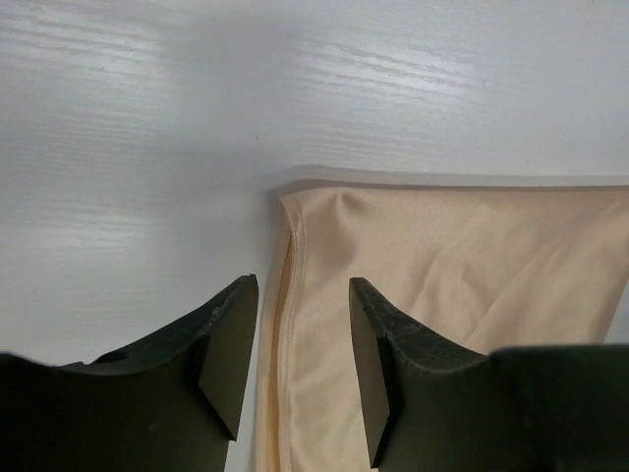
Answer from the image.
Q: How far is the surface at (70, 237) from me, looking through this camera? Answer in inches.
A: 6.9
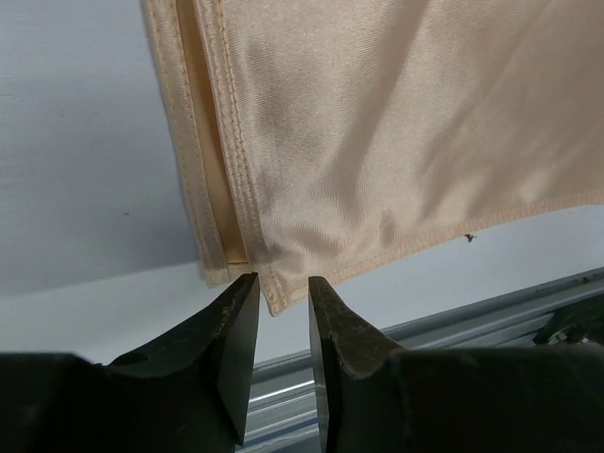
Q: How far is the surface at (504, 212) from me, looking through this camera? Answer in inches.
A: 8.1
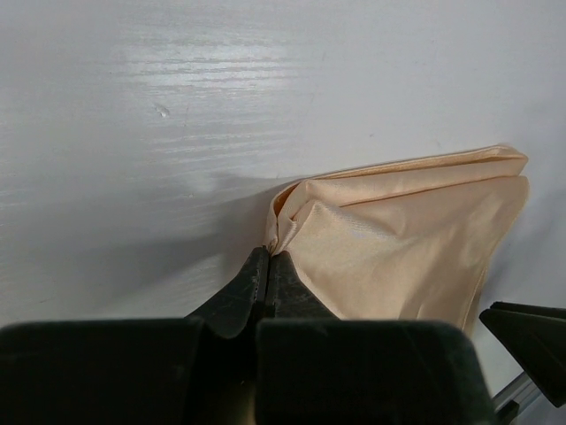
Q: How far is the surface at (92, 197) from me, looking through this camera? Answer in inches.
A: 4.8
